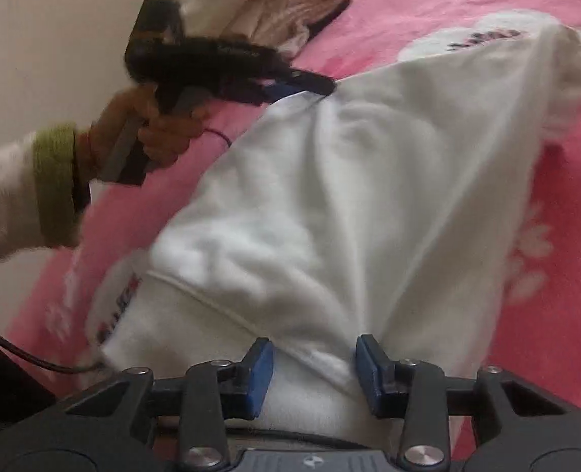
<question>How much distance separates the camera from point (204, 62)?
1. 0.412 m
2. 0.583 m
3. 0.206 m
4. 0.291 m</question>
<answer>4.</answer>
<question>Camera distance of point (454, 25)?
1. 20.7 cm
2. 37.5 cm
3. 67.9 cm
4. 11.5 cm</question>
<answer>2.</answer>
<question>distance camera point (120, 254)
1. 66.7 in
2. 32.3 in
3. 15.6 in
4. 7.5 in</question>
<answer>3.</answer>
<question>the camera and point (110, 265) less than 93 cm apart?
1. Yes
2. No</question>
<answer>1.</answer>
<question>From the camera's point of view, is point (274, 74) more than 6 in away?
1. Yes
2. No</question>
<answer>1.</answer>
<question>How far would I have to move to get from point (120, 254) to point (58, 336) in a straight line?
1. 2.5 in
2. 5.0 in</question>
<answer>2.</answer>
